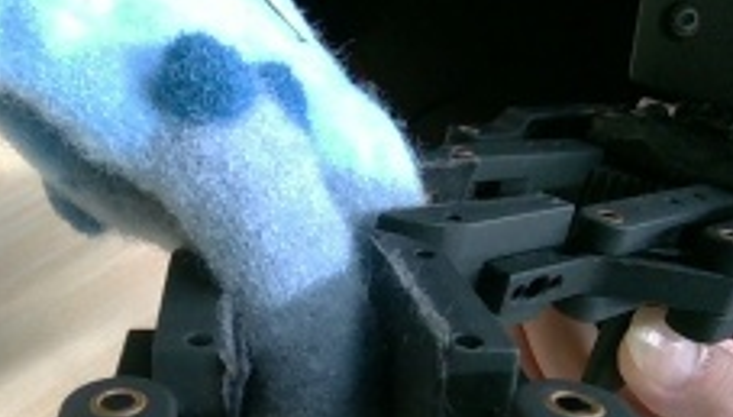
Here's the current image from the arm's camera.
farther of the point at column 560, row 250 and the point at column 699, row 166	The point at column 699, row 166
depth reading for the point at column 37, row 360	193 millimetres
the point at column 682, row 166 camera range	180 millimetres
